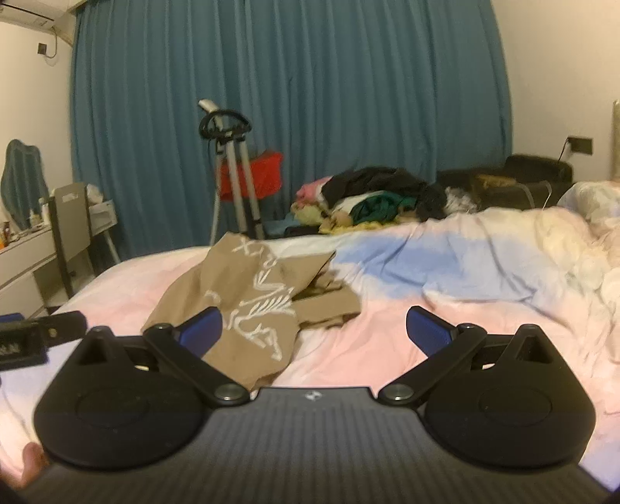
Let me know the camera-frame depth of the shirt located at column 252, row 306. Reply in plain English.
The shirt located at column 252, row 306 sits 391 mm from the camera.
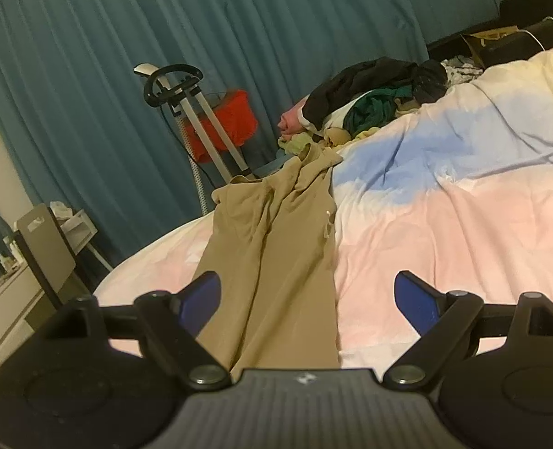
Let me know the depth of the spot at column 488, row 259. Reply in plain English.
The spot at column 488, row 259 sits 286 mm from the camera.
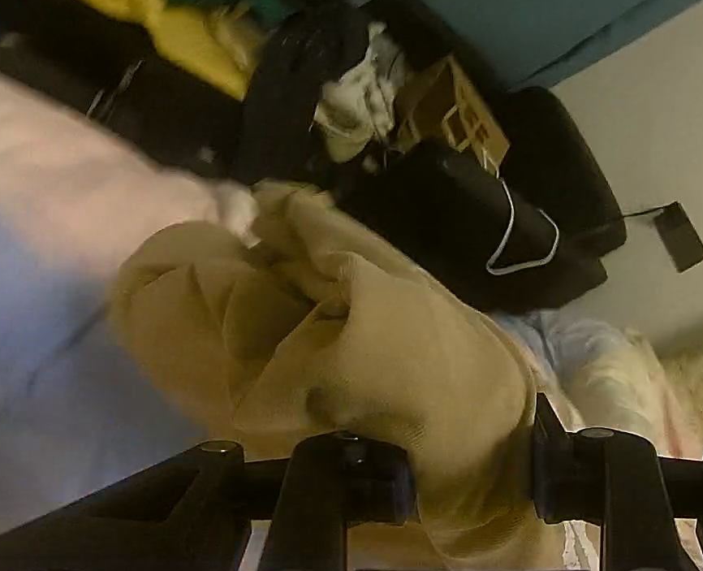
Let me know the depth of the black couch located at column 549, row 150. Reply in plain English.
The black couch located at column 549, row 150 sits 1513 mm from the camera.
